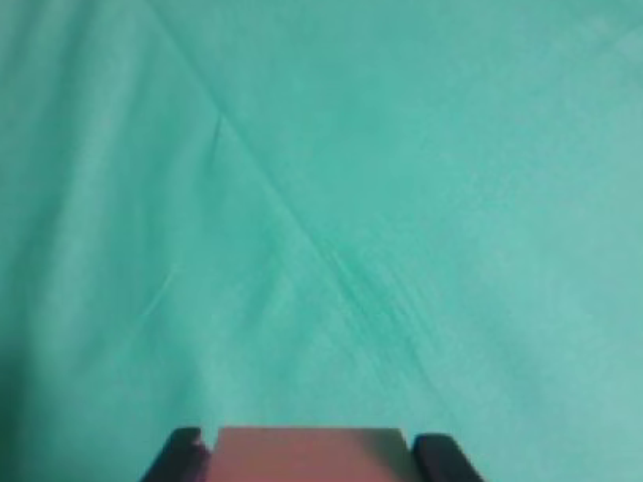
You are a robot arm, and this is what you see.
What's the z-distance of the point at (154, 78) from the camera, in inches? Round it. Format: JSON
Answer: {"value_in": 17}
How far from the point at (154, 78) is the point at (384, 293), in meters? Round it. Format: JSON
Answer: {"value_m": 0.19}
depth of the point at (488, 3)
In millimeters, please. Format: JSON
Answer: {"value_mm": 398}
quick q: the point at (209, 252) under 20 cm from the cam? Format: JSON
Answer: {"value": false}
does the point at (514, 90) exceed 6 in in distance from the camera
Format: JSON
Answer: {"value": true}
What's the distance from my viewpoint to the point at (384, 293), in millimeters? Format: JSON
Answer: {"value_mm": 345}
